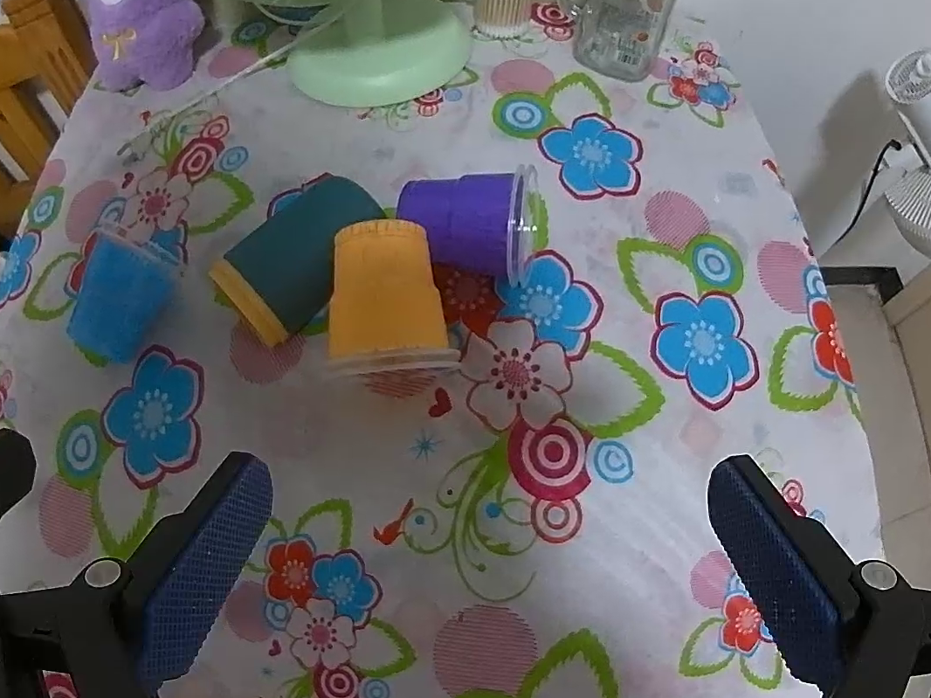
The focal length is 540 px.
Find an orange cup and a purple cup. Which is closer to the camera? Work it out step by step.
Orange cup: at (387, 310), depth ~ 27.1 cm
Purple cup: at (479, 219), depth ~ 30.4 cm
Comparison: 27.1 < 30.4
Closer to the camera: orange cup
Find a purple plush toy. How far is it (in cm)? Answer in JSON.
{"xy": [144, 18], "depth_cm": 37.3}
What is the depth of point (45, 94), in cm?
50.5
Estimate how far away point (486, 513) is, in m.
0.29
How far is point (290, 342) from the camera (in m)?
0.33
